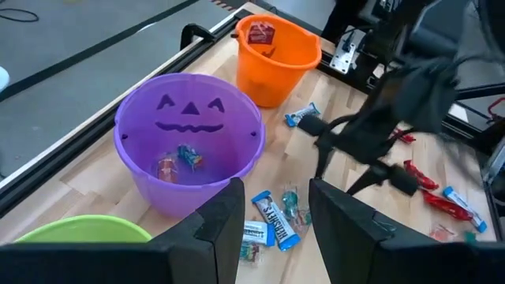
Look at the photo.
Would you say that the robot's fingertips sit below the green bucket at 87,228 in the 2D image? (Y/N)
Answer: N
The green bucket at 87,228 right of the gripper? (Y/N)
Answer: N
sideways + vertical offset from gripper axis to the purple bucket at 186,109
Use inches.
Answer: left 4.5 inches; down 1.1 inches
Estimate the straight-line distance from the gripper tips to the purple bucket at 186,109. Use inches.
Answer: around 12.3 inches
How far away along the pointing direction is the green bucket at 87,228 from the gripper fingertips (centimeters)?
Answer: around 9.6 centimeters
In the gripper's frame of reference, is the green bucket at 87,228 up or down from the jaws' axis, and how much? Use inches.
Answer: down 3.8 inches
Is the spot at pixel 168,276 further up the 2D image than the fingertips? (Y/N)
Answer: N
